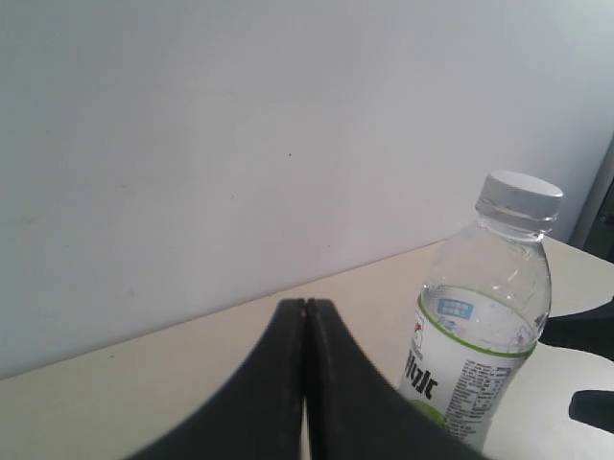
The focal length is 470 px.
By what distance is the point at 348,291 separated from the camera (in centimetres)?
57.7

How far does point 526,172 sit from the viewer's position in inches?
36.53

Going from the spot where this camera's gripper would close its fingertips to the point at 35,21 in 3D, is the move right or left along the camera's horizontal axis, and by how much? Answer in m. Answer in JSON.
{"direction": "left", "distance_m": 0.163}

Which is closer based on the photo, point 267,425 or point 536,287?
point 267,425

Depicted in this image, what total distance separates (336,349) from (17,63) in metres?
0.291

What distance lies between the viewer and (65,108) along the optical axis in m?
0.316

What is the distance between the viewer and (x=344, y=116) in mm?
505

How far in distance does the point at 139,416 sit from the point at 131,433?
1.6cm

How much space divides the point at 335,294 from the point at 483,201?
0.326m

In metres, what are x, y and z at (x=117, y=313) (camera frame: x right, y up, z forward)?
(-0.161, -0.090, 0.409)

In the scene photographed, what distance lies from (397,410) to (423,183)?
62.6 centimetres

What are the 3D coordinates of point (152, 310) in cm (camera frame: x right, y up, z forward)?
(-13.9, -9.3, 43.3)

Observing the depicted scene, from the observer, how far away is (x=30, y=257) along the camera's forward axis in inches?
13.34

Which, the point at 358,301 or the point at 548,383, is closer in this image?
the point at 548,383

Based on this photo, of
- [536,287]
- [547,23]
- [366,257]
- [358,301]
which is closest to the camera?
[536,287]

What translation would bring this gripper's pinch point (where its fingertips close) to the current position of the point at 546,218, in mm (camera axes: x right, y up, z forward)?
(125, 27, 130)

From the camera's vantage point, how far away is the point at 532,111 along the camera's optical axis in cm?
83.2

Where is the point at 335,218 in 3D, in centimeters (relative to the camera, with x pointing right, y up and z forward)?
(3.7, -1.1, 56.7)

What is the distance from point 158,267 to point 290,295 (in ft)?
0.573

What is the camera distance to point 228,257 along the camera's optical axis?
1.549 ft

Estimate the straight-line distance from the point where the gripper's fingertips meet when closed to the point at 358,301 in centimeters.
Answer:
45.4

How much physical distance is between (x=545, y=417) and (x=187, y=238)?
1.195 feet

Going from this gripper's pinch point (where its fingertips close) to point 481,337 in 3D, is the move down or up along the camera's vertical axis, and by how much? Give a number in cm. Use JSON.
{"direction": "down", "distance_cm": 3.9}

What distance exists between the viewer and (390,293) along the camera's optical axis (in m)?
0.597

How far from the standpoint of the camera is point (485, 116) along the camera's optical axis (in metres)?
0.722

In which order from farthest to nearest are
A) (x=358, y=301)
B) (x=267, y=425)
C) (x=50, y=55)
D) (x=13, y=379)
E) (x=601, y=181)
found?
(x=601, y=181), (x=358, y=301), (x=13, y=379), (x=50, y=55), (x=267, y=425)

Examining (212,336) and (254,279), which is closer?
(212,336)
